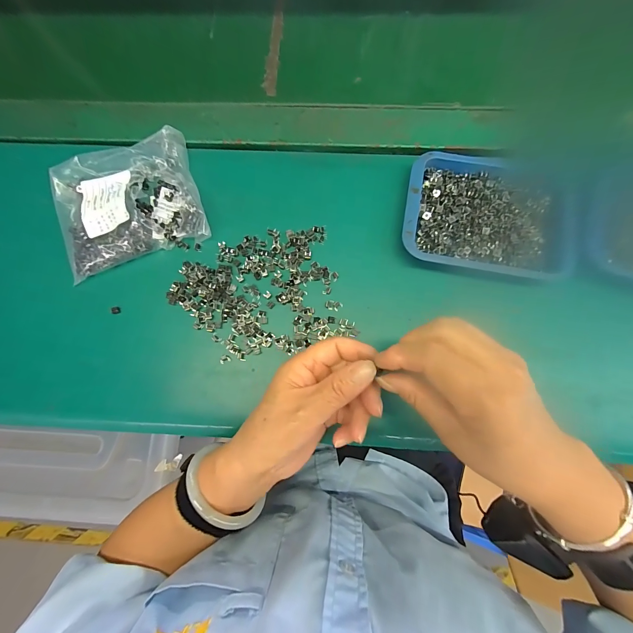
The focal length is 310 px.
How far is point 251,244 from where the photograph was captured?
314 mm

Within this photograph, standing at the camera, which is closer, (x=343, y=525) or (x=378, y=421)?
(x=343, y=525)

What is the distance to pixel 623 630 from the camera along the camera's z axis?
0.654 ft

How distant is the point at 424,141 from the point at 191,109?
268 mm

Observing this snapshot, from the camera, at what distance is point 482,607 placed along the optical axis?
0.20 m

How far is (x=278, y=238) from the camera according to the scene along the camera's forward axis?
1.027ft

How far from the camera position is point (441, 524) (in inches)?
15.22

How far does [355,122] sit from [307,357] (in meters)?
0.27

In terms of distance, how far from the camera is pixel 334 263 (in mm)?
310

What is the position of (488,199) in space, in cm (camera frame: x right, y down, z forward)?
(17.3, -11.7, 30.7)

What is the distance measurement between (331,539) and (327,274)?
8.91 inches

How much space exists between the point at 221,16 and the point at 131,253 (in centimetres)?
35.0

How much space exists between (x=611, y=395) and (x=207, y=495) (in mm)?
362

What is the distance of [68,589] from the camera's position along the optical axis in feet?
0.75

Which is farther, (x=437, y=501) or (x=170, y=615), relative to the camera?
(x=437, y=501)

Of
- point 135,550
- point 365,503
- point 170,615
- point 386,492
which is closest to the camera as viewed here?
point 170,615

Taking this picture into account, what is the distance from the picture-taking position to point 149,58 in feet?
1.52

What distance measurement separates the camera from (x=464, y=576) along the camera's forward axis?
22.8 centimetres

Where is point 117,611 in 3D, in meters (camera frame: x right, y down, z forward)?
(-0.134, 0.199, 0.206)

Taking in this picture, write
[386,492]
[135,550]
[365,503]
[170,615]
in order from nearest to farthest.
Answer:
1. [170,615]
2. [135,550]
3. [365,503]
4. [386,492]

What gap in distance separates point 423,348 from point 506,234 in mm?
195

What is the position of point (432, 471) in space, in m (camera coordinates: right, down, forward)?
(0.164, 0.220, 0.434)

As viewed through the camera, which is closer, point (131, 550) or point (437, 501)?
point (131, 550)
